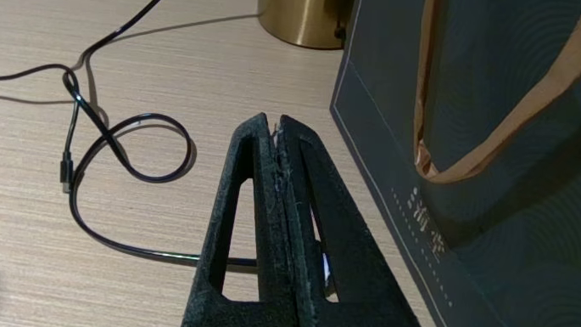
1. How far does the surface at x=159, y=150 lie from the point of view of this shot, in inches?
About 15.8in.
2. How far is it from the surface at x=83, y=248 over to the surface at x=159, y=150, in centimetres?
roughly 9.9cm
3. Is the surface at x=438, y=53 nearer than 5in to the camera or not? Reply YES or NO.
NO
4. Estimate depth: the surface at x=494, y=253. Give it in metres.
The camera is 0.274m from the surface at x=494, y=253.
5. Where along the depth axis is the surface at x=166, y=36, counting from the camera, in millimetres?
Somewhere near 514mm.
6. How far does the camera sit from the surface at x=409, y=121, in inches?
Roughly 13.1in.
